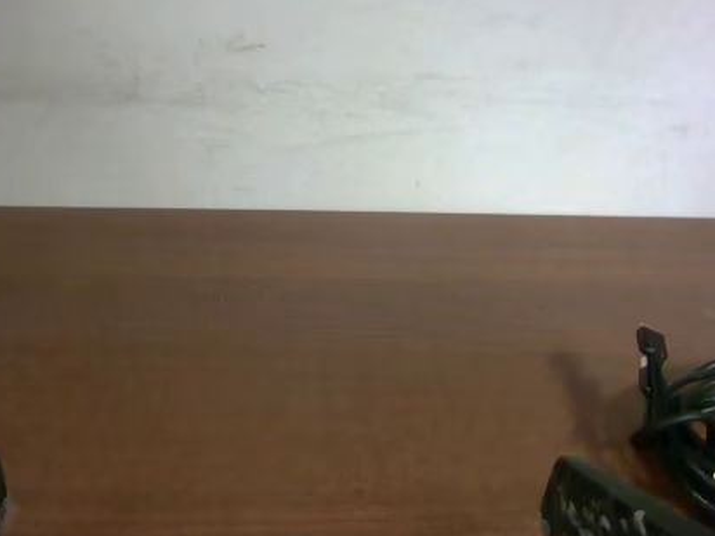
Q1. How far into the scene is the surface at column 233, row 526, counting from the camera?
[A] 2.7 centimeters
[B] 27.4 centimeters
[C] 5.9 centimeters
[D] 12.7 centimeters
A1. [B] 27.4 centimeters

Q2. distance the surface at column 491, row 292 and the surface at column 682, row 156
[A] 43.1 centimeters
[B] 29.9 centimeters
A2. [B] 29.9 centimeters

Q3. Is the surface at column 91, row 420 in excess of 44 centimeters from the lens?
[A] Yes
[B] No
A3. [B] No

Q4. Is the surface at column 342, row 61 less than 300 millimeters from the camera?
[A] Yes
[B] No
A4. [B] No

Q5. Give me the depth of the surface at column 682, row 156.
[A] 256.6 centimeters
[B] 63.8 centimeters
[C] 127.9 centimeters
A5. [B] 63.8 centimeters

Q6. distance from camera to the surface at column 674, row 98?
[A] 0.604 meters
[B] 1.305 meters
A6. [A] 0.604 meters

